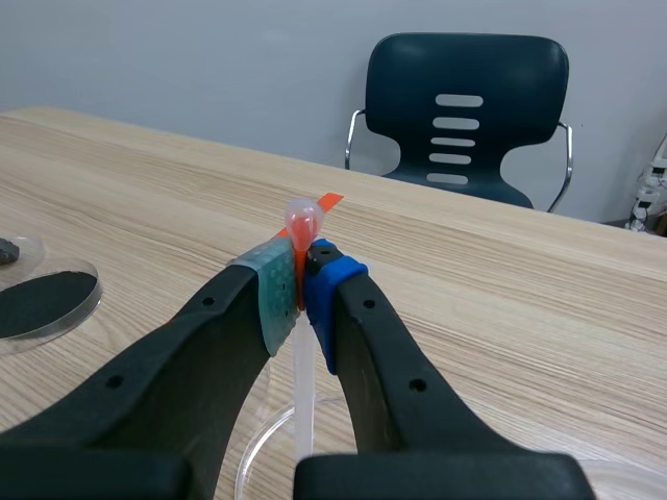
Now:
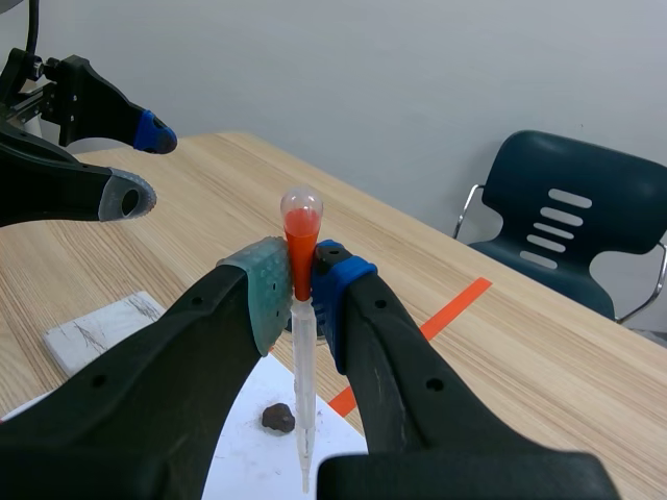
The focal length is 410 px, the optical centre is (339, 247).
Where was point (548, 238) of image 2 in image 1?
[450, 151]
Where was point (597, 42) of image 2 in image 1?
out of view
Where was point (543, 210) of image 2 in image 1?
[436, 122]
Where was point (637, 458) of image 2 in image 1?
[543, 375]
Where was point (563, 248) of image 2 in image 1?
[468, 159]
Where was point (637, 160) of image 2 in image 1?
[516, 39]
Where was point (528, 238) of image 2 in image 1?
[431, 157]
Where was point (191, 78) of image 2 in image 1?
out of view
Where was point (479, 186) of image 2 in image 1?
[360, 112]
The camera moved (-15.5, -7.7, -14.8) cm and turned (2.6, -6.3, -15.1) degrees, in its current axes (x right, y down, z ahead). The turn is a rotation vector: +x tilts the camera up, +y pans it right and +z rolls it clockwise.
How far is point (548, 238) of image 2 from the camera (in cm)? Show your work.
Same point in image 1: (450, 151)
Lens distortion: small
Corrected for the turn = (450, 151) rotated by (-2.6, 6.3, 15.1) degrees = (518, 206)
Shift in y = 206 − 238 = -32 px
Pixels from centre = 206 − 247 = -41 px
Depth = (focal length × move down − pixels from centre × move ahead) ÷ shift = (410 × (-7.7) − (-41) × (-14.8)) ÷ (-32) = (-3157 − 606.8) ÷ (-32) = -3763.8 ÷ (-32) = 117.6 cm
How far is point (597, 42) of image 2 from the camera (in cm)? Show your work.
Same point in image 1: out of view, so can't triangulate
Depth by eye ≈ 97.4 cm
